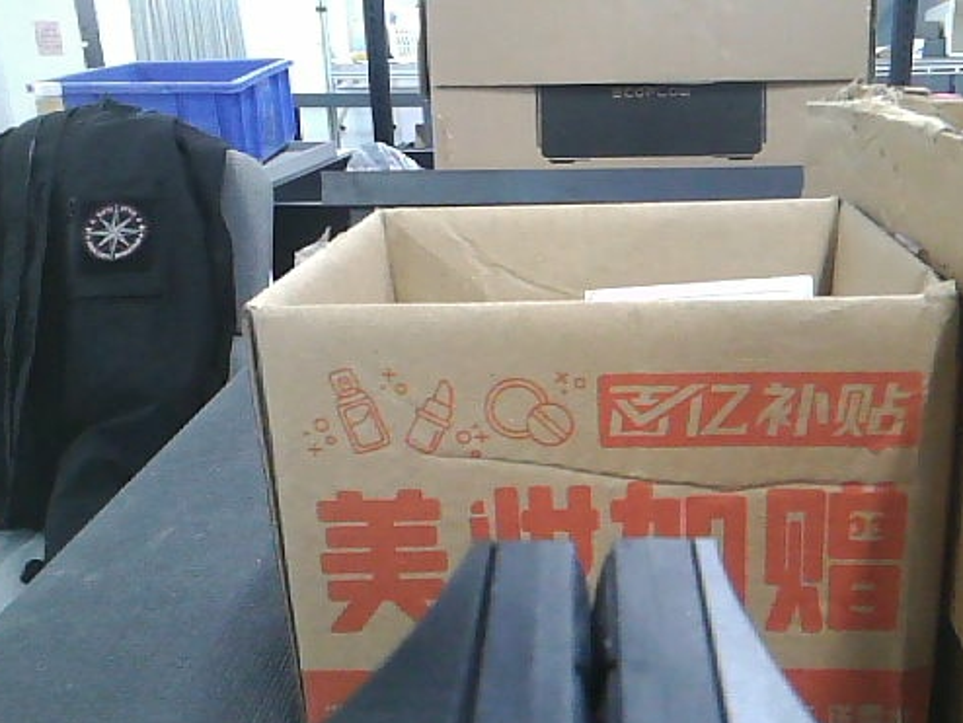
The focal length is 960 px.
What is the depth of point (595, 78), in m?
1.038
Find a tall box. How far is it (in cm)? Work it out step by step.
Position in the image: (603, 61)
Edges: (428, 62), (870, 56)
Span in the image = sqrt((870 - 428)^2 + (62 - 56)^2) = 442 px
True span: about 48.7 cm
Distance = focal length * true span / span in the image = 960 * 48.7 / 442 = 105.8 cm
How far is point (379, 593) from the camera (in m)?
0.318
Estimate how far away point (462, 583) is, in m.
0.093
